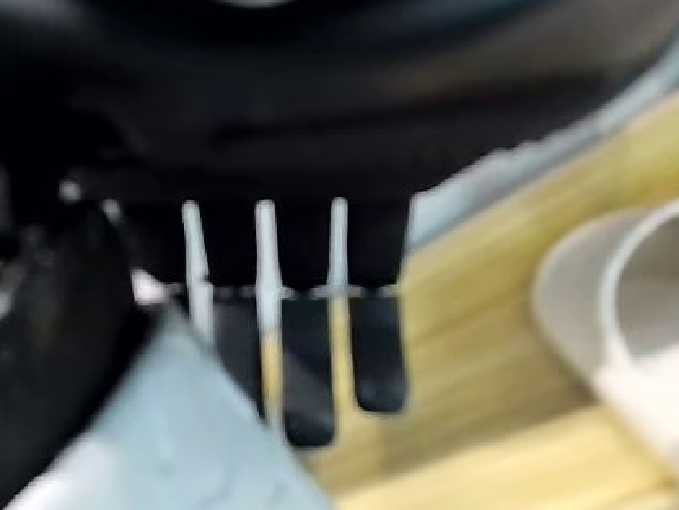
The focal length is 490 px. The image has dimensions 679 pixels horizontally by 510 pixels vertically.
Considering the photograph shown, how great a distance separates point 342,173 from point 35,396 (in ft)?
0.16

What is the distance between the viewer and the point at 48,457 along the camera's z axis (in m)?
0.06

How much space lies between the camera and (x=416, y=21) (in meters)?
0.05

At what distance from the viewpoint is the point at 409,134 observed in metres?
0.06

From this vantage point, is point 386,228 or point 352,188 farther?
point 386,228

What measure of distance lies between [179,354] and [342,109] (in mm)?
44

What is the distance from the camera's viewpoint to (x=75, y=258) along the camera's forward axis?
2.45 inches

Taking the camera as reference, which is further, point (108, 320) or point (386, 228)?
point (386, 228)

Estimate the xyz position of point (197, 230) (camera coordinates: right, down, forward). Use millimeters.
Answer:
(-34, -6, 114)

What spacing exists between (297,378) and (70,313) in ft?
0.24

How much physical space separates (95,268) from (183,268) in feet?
0.16

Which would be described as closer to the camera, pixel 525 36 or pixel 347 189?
pixel 525 36

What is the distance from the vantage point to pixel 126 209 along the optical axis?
9.5cm

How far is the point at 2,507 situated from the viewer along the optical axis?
0.06 metres

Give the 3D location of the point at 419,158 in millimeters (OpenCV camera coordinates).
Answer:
(10, -12, 65)

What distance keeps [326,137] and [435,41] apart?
0.65 inches

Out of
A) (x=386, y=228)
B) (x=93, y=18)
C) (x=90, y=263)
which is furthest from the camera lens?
(x=386, y=228)

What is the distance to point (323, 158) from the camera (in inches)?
2.49

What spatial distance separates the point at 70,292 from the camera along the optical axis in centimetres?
6.1

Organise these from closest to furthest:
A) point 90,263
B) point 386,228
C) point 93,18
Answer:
point 93,18 → point 90,263 → point 386,228

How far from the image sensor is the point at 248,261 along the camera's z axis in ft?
0.39

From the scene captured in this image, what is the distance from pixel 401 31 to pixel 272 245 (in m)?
0.09

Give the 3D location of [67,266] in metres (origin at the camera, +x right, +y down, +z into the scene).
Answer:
(-0.035, 0.001, 0.061)
